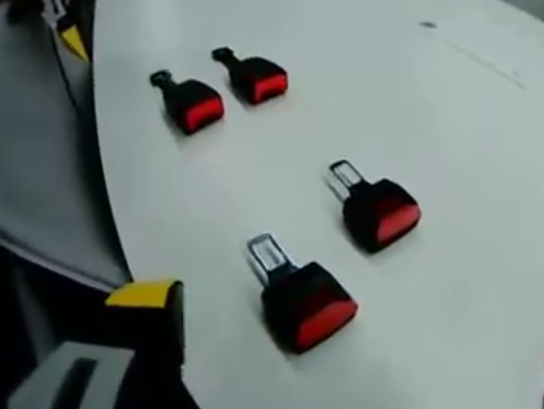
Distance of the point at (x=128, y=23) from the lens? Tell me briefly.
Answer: The point at (x=128, y=23) is at a depth of 55.7 cm.
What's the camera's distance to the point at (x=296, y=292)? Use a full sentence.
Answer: Measured from the camera, the point at (x=296, y=292) is 19.9 cm away.
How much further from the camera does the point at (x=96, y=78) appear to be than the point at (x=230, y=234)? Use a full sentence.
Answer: The point at (x=96, y=78) is farther from the camera than the point at (x=230, y=234) by 16.3 cm.
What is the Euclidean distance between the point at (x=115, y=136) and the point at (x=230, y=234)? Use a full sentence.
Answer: A straight line from the point at (x=115, y=136) to the point at (x=230, y=234) would be 19.5 cm long.
